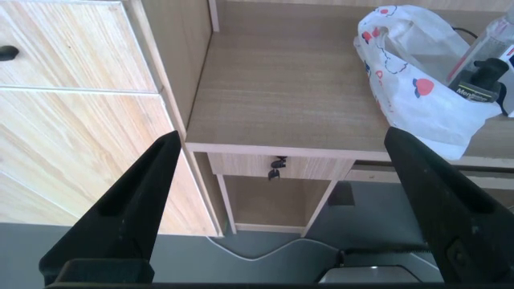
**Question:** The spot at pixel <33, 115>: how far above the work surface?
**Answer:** 1.8 inches

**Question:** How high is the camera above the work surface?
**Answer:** 15.0 inches

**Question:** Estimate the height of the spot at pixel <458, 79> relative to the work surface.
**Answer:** 3.5 inches

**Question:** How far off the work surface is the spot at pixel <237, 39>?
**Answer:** 0.0 inches

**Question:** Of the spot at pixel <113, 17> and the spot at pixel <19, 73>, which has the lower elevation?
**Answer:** The spot at pixel <19, 73>

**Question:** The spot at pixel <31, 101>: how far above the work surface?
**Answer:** 3.2 inches

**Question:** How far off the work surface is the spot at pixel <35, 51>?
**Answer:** 6.7 inches

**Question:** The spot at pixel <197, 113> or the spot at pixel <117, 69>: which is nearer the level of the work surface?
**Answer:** The spot at pixel <197, 113>

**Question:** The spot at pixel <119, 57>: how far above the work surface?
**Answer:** 6.7 inches

